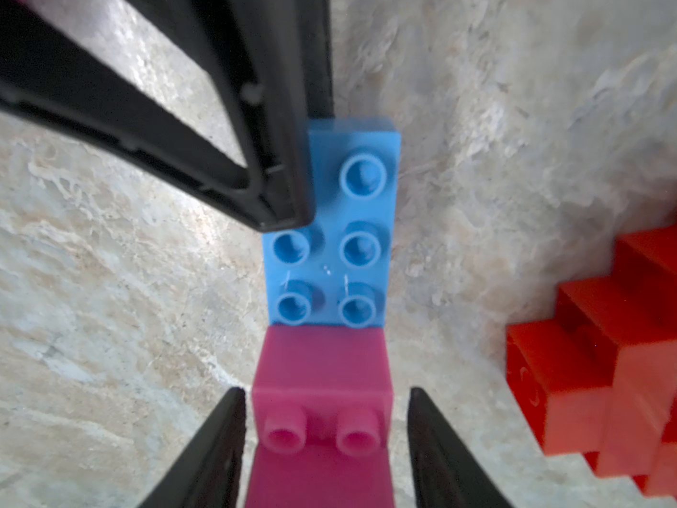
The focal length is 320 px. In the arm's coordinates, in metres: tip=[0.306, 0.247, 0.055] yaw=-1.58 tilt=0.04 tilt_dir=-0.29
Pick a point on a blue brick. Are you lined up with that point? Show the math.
Blue brick: pixel (360, 211)
Going straight down, the gripper lands at: (334, 306)
Gap right in the image ~ 0.005 m
Gap up in the image ~ 0.057 m
Image right, in the arm's axes = (cos(yaw), sin(yaw)) = (cos(-1.58), sin(-1.58)) = (-0.009, -1.000)
Image up, in the arm's axes = (-sin(yaw), cos(yaw)) = (1.000, -0.009)
Move = gap right * image right + gap up * image up = 0.005 * (-0.009, -1.000) + 0.057 * (1.000, -0.009) = (0.057, -0.006) m
Target = tip + move = (0.306, 0.247) + (0.057, -0.006) = (0.363, 0.241) m
Distance to move = sqrt(0.057**2 + (-0.006)**2) = 0.057 m
Lined up (within 0.02 m)? 0.057 >= 0.02, so no
